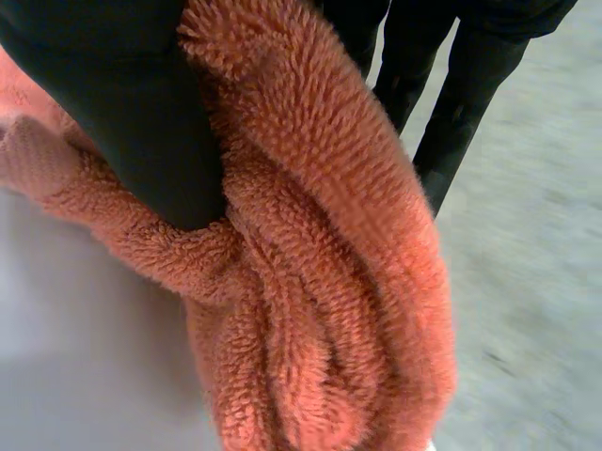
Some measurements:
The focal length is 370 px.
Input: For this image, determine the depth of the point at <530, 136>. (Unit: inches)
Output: The point at <530, 136> sits about 16.4 in away.
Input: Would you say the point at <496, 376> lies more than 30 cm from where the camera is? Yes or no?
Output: Yes.
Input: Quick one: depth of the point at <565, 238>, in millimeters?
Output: Maybe 383 mm.
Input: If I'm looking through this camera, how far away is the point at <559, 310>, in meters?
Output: About 0.374 m.
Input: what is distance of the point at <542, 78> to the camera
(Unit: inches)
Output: About 16.6 in from the camera.
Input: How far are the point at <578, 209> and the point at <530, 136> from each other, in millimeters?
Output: It comes to 96 mm.
